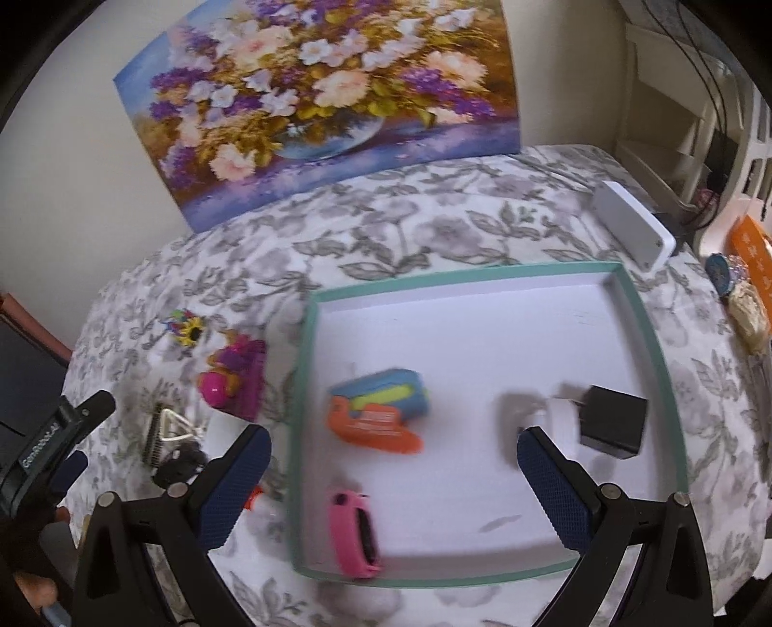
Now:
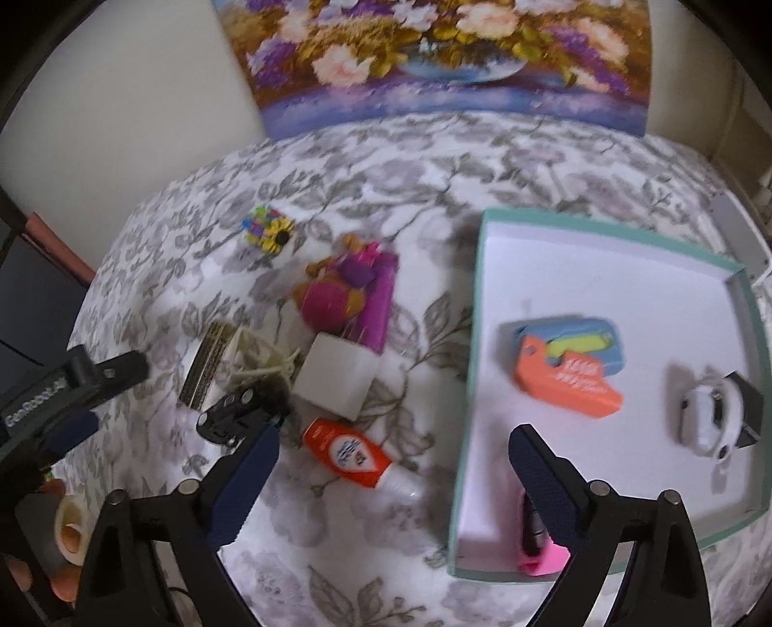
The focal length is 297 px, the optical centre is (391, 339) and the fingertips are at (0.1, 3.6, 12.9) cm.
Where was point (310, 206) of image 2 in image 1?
[213, 303]
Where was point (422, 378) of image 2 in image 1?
[281, 433]
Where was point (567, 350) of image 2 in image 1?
[369, 403]
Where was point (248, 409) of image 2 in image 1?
[180, 463]
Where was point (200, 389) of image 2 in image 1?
[155, 452]
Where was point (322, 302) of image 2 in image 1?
[210, 387]
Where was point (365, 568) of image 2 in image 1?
[262, 571]
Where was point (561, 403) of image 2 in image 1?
[369, 445]
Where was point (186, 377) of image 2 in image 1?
[145, 444]
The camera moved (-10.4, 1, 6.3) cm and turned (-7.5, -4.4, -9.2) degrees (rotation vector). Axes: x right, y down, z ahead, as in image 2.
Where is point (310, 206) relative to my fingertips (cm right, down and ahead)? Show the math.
Match in image 1: (213, 303)
Lens distortion: too large to triangulate
Depth by eye ≈ 25.9 cm
Right of the camera ≈ -7.8 cm
Down from the camera ≈ -12.9 cm
Offset = (right, down, depth) − fingertips = (-7.8, -12.9, 25.9) − (0.1, 3.6, 12.9) = (-7.9, -16.5, 13.0) cm
Between the fingers? no
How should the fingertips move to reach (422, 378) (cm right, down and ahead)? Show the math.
Match in image 1: (281, 433)
Lens distortion: too large to triangulate
Depth by eye ≈ 18.2 cm
Right of the camera = (x − centre x) × depth ÷ focal length = (422 − 391) × 18.2 ÷ 297 = 1.9 cm
Down from the camera = (y − centre y) × depth ÷ focal length = (378 − 339) × 18.2 ÷ 297 = 2.4 cm
Offset = (right, down, depth) − fingertips = (1.9, 2.4, 18.2) − (0.1, 3.6, 12.9) = (1.8, -1.2, 5.3) cm
Between the fingers? no
